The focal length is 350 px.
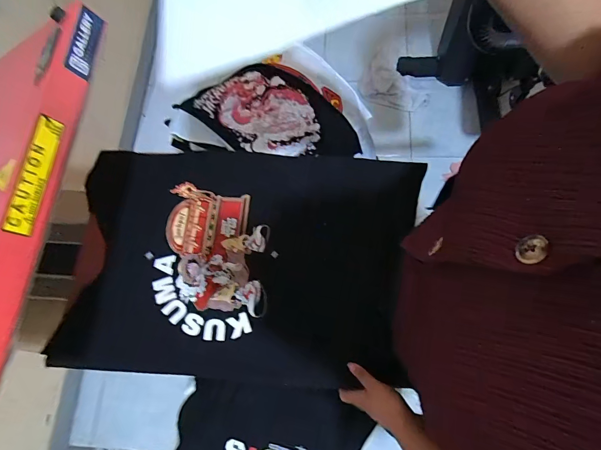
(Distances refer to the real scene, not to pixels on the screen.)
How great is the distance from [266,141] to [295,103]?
14.4 centimetres

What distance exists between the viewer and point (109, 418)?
1275 millimetres

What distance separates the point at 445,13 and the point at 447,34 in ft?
0.364

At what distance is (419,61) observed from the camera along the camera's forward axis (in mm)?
1623

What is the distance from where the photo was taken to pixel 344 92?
1.009 meters

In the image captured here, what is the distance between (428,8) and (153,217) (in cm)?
135.3

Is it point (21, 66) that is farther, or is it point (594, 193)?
point (21, 66)

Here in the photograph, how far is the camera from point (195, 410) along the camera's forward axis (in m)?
0.786

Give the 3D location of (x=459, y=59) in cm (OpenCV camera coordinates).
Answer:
(75.4, -78.2, 163.1)

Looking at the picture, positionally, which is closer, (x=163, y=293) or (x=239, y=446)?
(x=163, y=293)

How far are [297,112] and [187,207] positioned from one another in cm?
44.0

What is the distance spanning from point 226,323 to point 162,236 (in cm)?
21.1

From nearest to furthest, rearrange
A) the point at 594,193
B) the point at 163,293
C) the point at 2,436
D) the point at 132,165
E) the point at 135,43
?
the point at 594,193, the point at 163,293, the point at 132,165, the point at 2,436, the point at 135,43

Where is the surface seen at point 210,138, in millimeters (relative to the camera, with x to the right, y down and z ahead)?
(-243, -235, 965)

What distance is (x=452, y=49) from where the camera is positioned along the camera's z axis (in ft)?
5.185

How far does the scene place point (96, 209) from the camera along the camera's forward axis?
702 millimetres

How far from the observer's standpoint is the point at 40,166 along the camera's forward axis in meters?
0.356

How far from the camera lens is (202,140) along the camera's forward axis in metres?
0.979

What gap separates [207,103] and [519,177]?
2.872ft

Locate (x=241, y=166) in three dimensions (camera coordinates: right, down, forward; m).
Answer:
(-0.122, -0.123, 0.734)

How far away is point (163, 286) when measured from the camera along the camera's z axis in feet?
2.108

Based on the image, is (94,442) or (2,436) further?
(94,442)

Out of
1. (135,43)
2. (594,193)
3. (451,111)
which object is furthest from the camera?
(135,43)
